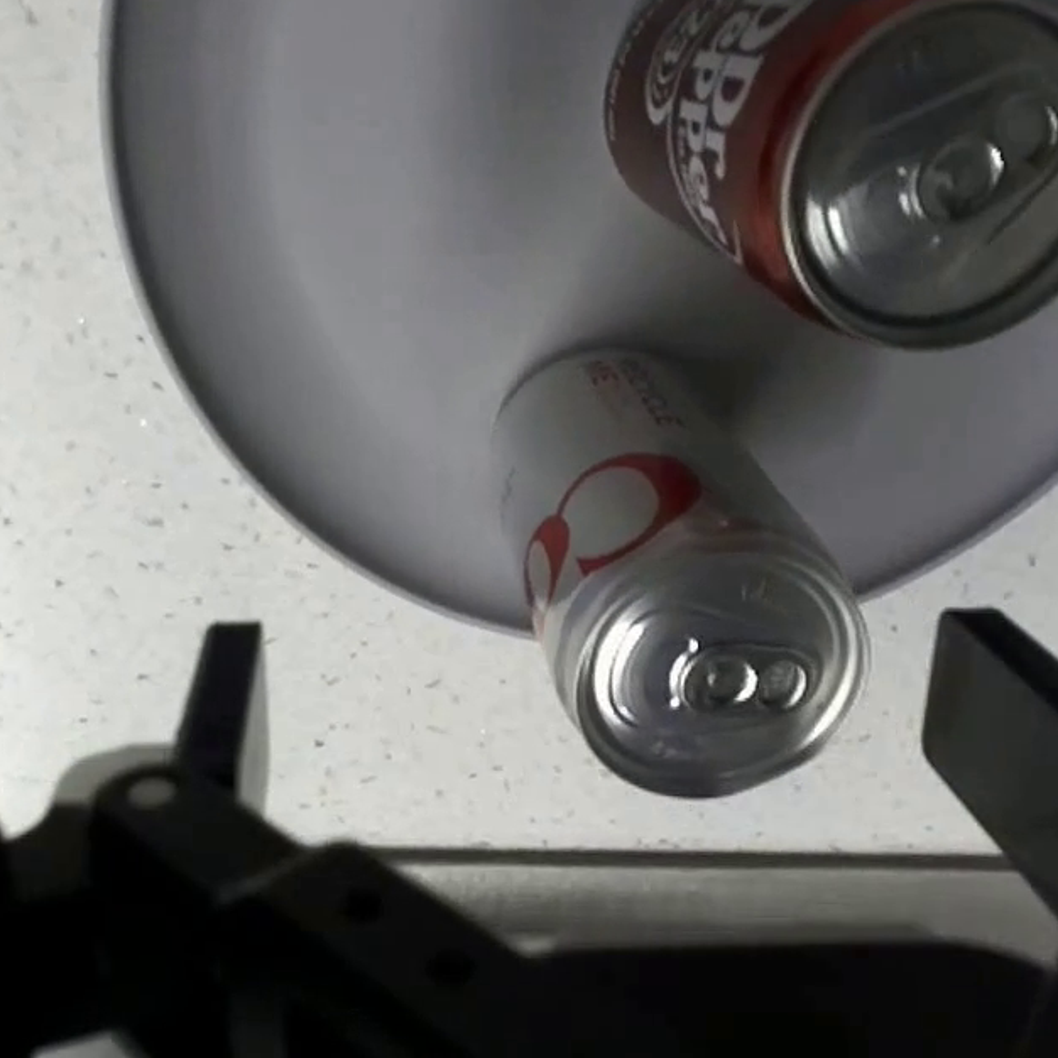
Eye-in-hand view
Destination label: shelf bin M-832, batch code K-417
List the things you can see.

There is a Dr Pepper can, a silver can with red lettering, a round gray plate, a speckled white countertop and dark gripper fingers.

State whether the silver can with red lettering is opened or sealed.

The silver can is sealed.

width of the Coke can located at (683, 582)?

5.3 cm.

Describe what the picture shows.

A dark gripper is positioned near two soda cans on a round gray plate that sits on a speckled white counter.

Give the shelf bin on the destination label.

The shelf bin is M-832.

